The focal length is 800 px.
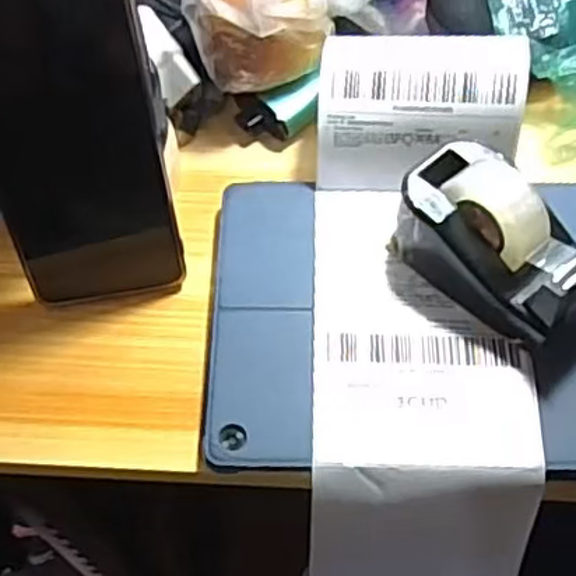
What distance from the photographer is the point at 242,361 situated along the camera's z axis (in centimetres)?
38.0

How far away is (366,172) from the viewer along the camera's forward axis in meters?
0.423

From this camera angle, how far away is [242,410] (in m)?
0.368

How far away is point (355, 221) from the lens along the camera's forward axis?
1.386ft

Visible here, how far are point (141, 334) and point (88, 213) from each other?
473 millimetres

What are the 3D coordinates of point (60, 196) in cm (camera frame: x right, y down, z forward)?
(-23.4, -9.4, 82.7)

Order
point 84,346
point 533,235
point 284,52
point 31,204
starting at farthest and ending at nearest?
point 31,204, point 284,52, point 84,346, point 533,235

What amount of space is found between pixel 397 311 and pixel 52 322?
175 mm

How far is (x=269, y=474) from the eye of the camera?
1.183 ft

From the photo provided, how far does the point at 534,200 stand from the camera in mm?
360

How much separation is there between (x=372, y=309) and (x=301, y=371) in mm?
48

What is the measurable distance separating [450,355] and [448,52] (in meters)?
0.152

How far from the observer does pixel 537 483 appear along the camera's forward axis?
1.148 feet

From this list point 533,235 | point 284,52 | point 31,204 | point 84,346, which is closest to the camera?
point 533,235

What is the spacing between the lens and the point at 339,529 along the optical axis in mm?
359

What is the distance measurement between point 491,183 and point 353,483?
0.149m

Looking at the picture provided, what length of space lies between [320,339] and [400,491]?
0.262 feet

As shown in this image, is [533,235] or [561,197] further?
[561,197]

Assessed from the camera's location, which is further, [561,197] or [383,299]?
[561,197]

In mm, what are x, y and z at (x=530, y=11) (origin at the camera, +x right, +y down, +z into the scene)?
(133, -151, 448)

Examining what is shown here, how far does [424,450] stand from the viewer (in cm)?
35.5

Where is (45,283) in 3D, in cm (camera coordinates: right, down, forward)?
(-13.3, -0.3, 43.8)

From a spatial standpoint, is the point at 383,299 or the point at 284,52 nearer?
the point at 383,299
